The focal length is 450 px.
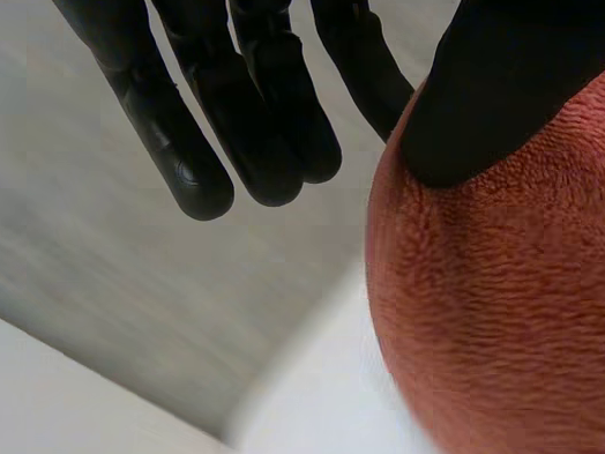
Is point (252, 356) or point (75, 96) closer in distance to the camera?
point (75, 96)

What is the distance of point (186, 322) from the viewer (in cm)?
60.6

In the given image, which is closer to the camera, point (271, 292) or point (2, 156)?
point (2, 156)

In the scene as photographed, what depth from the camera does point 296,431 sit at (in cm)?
51.8

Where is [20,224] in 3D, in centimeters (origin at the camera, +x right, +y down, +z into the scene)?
(-32.8, -0.3, 53.9)

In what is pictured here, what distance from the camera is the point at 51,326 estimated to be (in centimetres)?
57.1

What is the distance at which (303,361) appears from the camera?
612 millimetres

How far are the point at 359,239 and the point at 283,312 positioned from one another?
0.146m

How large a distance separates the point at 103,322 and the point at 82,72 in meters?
0.304

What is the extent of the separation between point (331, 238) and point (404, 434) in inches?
11.58

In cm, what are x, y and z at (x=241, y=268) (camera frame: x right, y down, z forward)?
(-7.9, 5.5, 60.7)

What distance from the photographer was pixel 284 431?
0.539m

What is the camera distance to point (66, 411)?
495mm

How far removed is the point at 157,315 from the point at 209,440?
18.1cm

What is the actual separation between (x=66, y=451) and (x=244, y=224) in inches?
11.91

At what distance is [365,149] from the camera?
0.607 m

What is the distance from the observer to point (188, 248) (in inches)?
23.08

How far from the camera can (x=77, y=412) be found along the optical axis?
1.650ft

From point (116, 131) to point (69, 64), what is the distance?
0.086 meters

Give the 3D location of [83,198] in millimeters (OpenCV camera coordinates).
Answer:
(-259, -35, 547)

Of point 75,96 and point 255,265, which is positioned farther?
point 255,265
